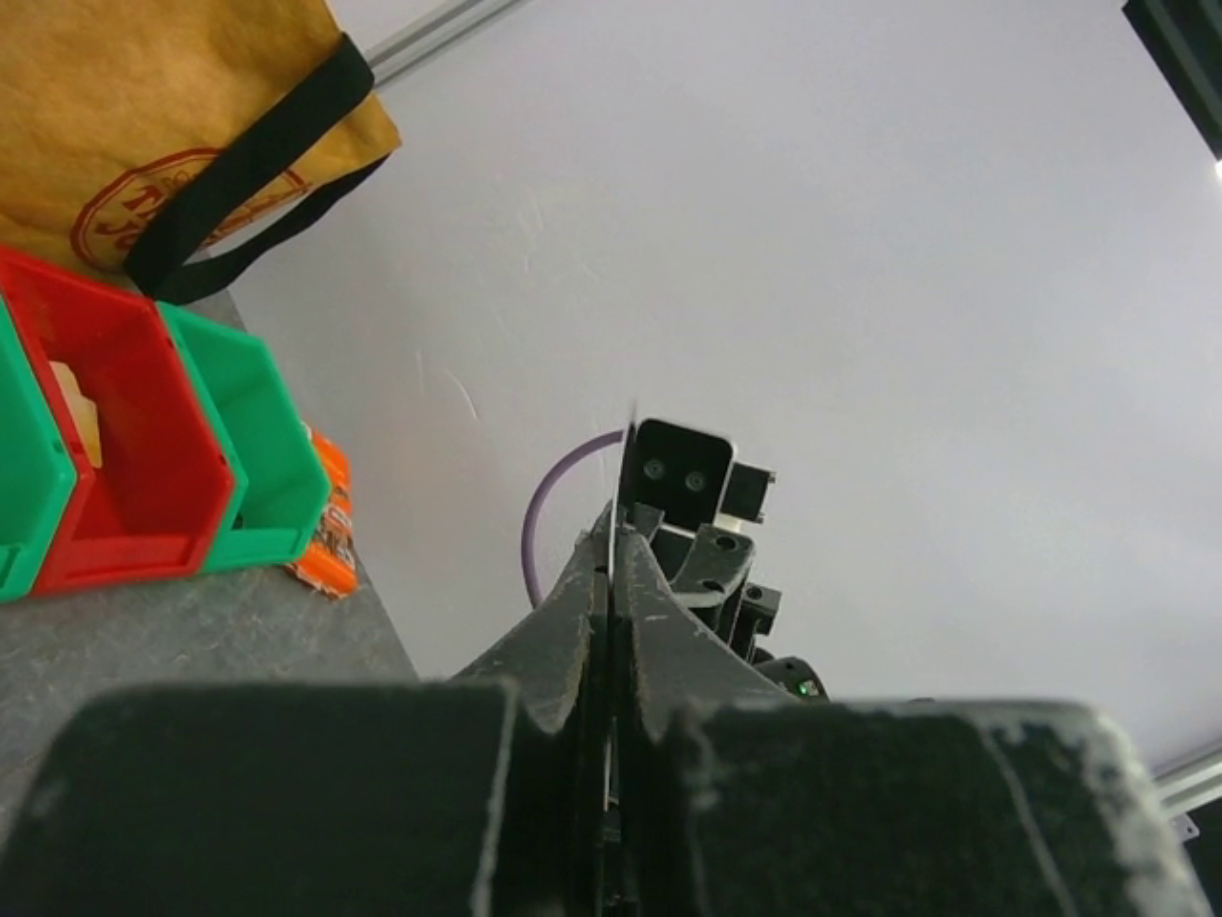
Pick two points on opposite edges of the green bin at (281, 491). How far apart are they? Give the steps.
Real span ≈ 18.4 cm
Opposite edges: (234, 329), (272, 563)
Span in pixels = √((272 - 234)² + (563 - 329)²) = 237 px
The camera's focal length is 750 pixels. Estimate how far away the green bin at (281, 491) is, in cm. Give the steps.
Distance = focal length × real span / span in pixels = 750 × 18.4 / 237 = 58.2 cm
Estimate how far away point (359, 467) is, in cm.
79.3
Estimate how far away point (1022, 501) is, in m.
0.734
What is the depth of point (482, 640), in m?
0.790
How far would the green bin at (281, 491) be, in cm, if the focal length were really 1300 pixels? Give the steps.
Distance = focal length × real span / span in pixels = 1300 × 18.4 / 237 = 100.9 cm
